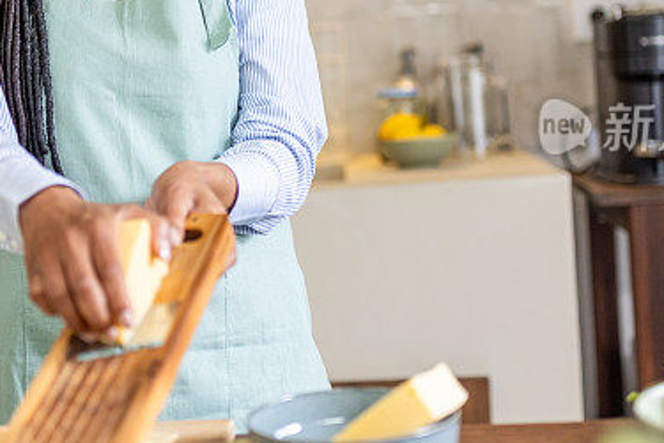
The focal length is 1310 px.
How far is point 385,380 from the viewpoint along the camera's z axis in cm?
273

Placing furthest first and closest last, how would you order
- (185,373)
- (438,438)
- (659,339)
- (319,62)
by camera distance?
1. (319,62)
2. (659,339)
3. (185,373)
4. (438,438)

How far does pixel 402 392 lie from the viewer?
1.03 metres

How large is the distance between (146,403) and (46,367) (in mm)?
127

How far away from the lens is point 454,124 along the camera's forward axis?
10.0ft

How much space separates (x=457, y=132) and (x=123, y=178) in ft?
5.04

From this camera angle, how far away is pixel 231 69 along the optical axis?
166cm

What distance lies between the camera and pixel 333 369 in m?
2.72

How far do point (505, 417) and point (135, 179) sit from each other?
4.40ft

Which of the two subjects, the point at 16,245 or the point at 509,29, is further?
the point at 509,29

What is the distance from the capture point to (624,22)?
2.72 meters

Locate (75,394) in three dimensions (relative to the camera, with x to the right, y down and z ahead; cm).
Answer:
(-20, 14, 104)

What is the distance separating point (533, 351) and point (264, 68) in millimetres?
1276

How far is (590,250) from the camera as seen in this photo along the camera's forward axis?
3.06 meters

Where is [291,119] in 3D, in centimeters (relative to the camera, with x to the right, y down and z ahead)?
(-5, -12, 161)

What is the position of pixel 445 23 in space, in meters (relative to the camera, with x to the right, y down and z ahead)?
(0.27, -0.48, 3.17)

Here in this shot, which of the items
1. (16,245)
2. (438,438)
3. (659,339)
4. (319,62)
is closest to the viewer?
(438,438)

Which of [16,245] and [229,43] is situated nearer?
[16,245]

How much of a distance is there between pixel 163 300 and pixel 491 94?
6.67ft

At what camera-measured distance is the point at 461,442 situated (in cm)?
117

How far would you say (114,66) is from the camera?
64.3 inches

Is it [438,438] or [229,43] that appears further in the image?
[229,43]

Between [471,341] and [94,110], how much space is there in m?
1.29
